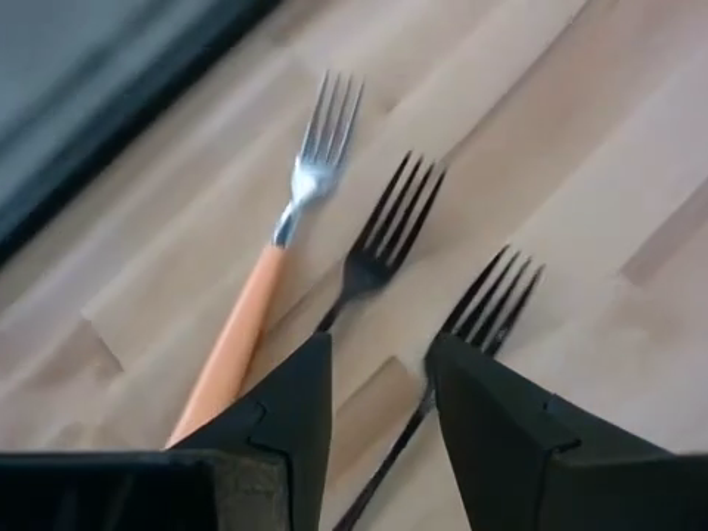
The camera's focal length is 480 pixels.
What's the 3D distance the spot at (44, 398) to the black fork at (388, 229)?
Around 194mm
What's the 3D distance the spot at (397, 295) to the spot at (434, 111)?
Around 97mm
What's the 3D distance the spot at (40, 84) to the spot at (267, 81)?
Around 151mm
